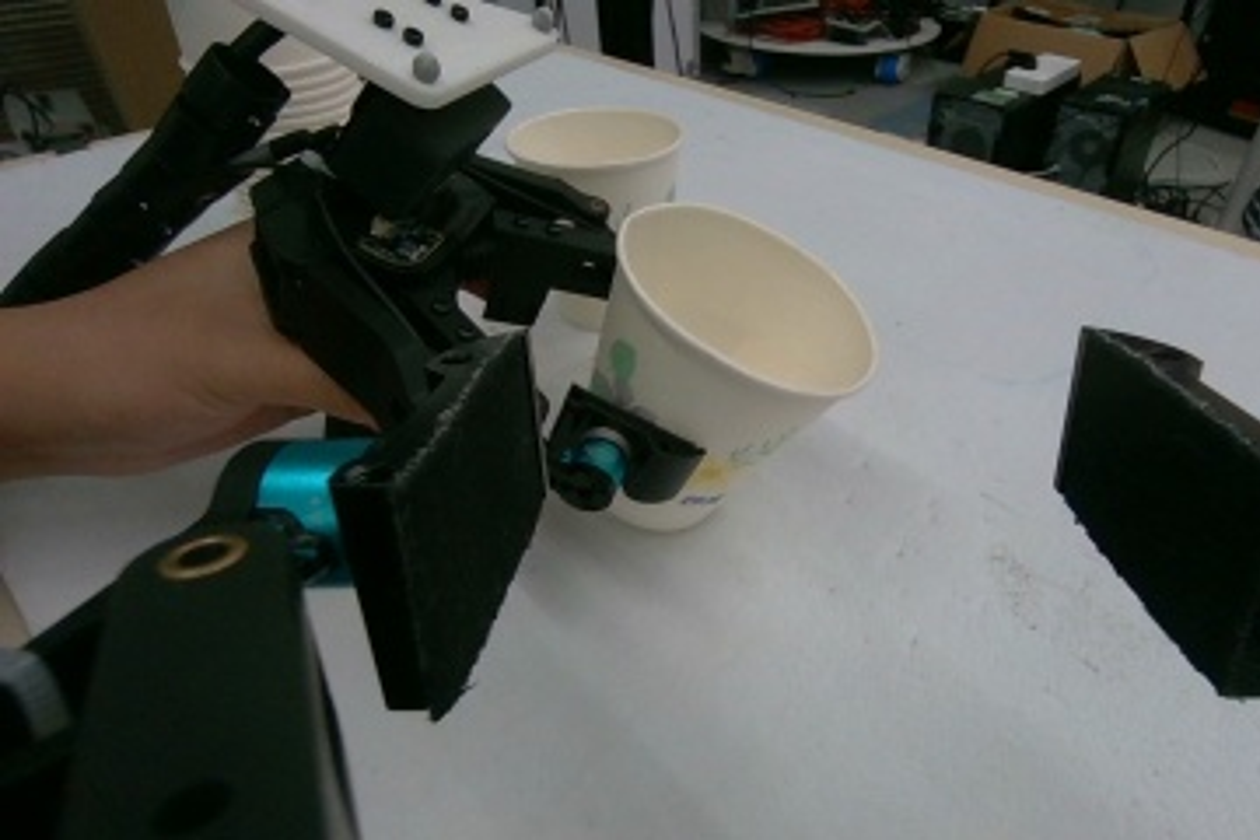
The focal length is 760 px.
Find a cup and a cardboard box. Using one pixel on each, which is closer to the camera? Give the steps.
Cup: at (677, 365), depth ~ 18.7 cm
Cardboard box: at (1121, 43), depth ~ 218.7 cm
Comparison: 18.7 < 218.7
Closer: cup
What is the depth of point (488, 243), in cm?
22.9
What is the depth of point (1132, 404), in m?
0.095
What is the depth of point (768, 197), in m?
0.457
